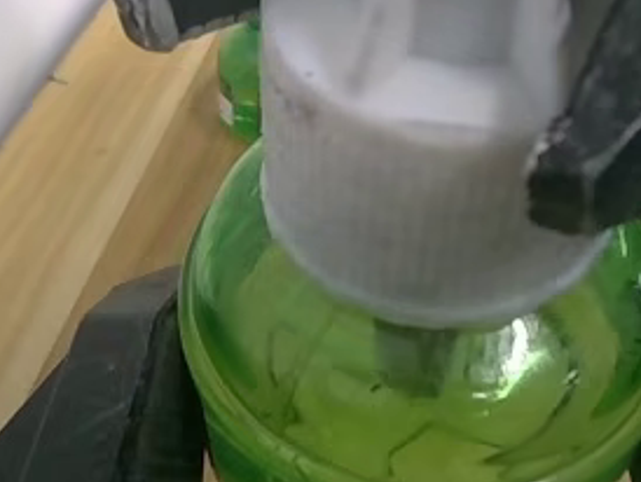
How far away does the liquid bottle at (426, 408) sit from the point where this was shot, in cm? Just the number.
6.5
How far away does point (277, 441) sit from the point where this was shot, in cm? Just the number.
6.8
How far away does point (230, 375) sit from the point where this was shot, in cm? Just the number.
7.0
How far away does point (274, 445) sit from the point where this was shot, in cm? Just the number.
6.8
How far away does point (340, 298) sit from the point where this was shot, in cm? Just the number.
6.3
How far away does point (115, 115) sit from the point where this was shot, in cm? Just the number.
35.2
